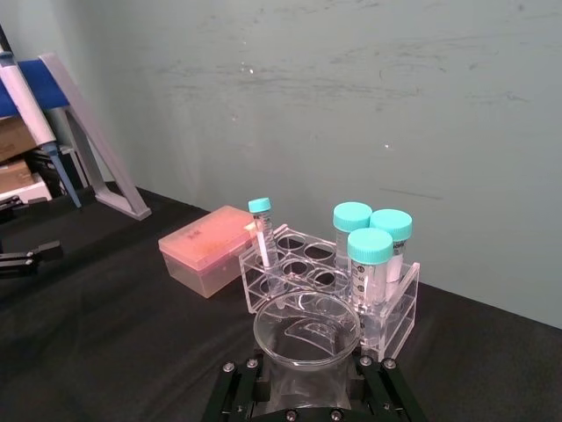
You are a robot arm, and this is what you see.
point (245, 372) further than 30 centimetres from cam
Return a boolean. False
Please estimate how far point (391, 242) lies from point (345, 333). I need it in centimetres. Reply in plain English. ~12.9 centimetres
Has point (391, 242) got more than 30 centimetres of space between it and the camera? Return a boolean. False
Could you estimate how far point (176, 153) is from the camera in centimetres? Reply in plain English. Somewhere near 111.0 centimetres.
Which is further into the scene, point (399, 322) or point (345, 333)? Reply in plain English. Point (399, 322), by depth.
How far into the scene is point (120, 302), counting from the camera in centimetres? Reply in plain English. It's 41.6 centimetres away.
